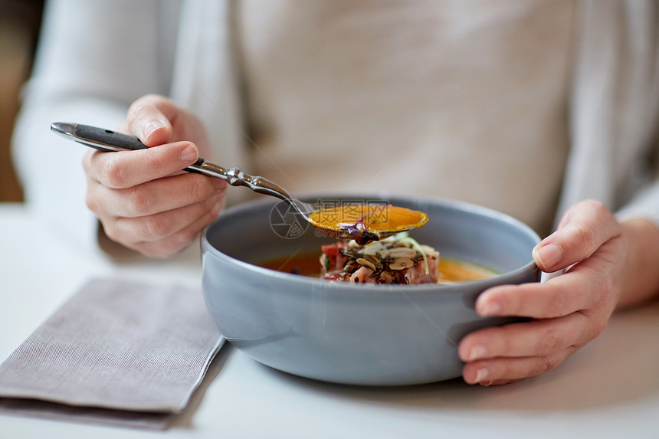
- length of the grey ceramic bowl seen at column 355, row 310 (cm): 15
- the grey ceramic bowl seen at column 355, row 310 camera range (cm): 35
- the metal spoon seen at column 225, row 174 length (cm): 20
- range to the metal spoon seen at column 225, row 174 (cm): 43
